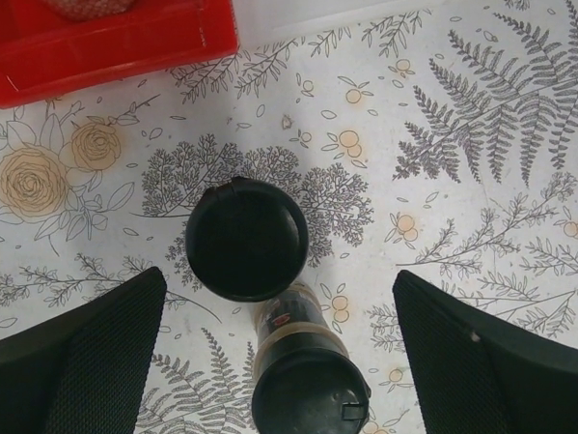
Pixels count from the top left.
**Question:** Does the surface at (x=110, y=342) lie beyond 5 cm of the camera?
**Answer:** yes

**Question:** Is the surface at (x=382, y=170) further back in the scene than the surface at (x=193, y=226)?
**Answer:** yes

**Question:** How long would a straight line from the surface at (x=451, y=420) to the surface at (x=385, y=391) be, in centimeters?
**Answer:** 16.5 cm

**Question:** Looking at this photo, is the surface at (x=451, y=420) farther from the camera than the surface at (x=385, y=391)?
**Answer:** no

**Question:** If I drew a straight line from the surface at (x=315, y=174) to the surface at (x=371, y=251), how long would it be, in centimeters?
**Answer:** 5.7 cm

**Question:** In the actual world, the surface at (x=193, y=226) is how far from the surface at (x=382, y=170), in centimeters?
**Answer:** 14.2 cm

